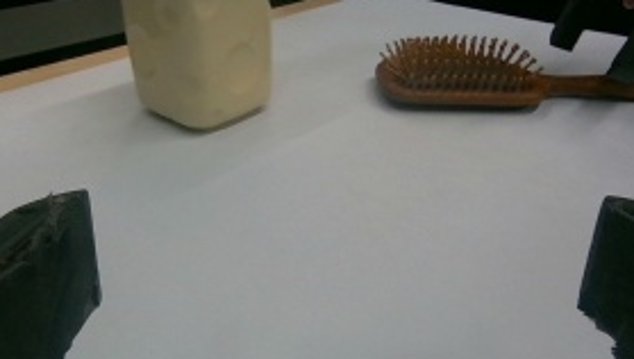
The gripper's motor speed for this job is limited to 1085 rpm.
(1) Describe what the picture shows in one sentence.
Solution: A wooden hairbrush and a cream-coloured container with round dimples sit on a white surface, with two dark gripper fingers at the left and right edges.
(2) Distance from camera: which is greater, the spot at pixel x=317, y=346 or the point at x=198, y=35?
Solution: point at x=198, y=35
(3) Which object, the spot at pixel x=64, y=160 or the spot at pixel x=403, y=337, has more distance to the camera?
Solution: spot at pixel x=64, y=160
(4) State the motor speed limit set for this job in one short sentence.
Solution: The motor speed limit is 1085 rpm.
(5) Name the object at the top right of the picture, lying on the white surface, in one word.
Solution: Hairbrush
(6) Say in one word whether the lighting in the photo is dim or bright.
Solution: Dim
(7) Depth reading at the spot at pixel x=51, y=303 (inches)?
Solution: 2.9
(8) What's the range from the camera to the spot at pixel x=605, y=167 (inches)?
Solution: 12.8
